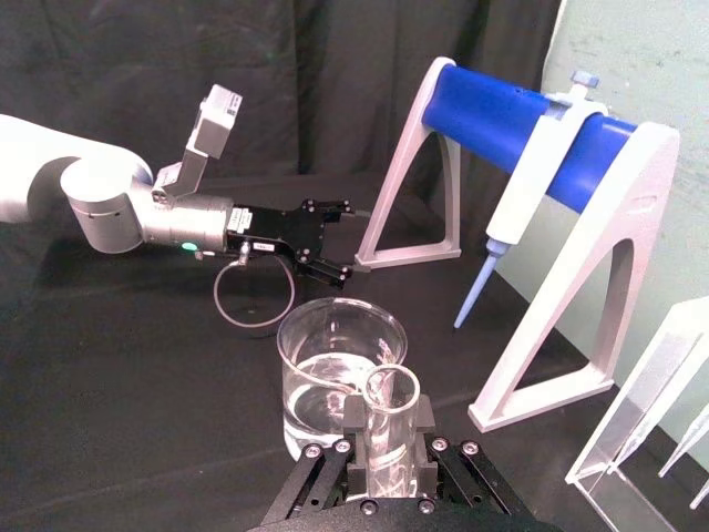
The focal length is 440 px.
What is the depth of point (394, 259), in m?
0.64
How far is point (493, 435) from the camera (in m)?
0.39
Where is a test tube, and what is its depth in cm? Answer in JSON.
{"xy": [392, 388], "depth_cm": 14.7}
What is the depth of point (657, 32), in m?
0.65
